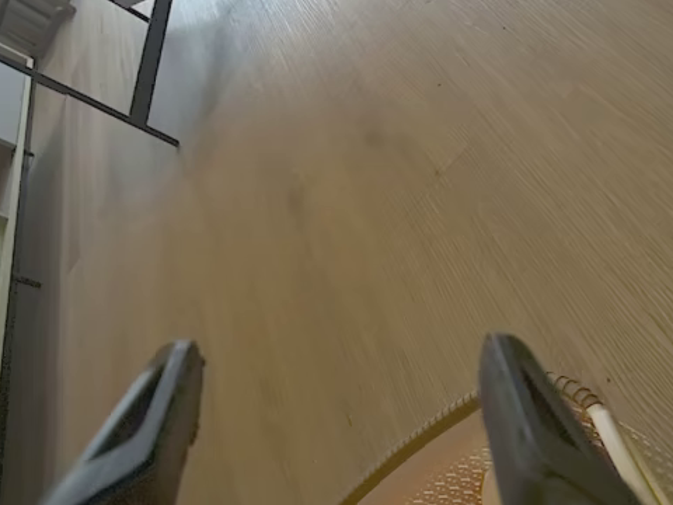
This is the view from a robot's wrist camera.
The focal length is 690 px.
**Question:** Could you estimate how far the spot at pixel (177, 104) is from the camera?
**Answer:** About 159 cm from the camera.

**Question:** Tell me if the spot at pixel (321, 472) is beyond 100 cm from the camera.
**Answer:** nope

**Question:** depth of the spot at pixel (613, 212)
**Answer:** The depth is 59 cm.

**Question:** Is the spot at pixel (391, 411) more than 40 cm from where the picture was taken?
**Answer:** yep

